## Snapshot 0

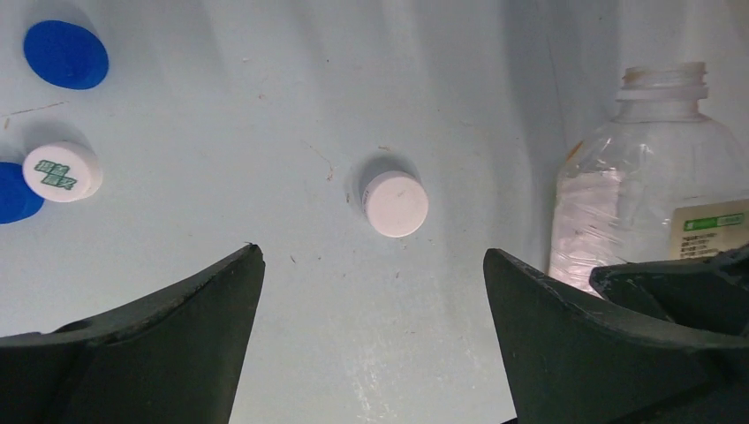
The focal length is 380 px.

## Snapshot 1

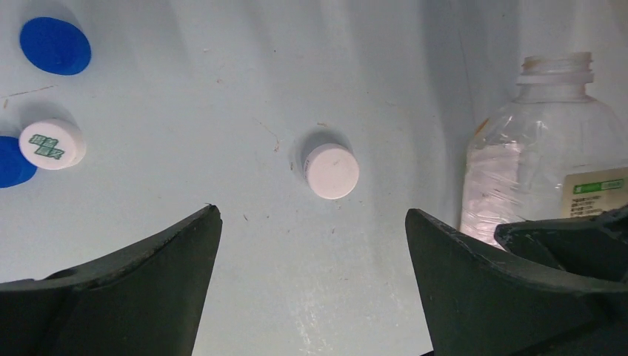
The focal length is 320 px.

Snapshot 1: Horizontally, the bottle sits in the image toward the right.
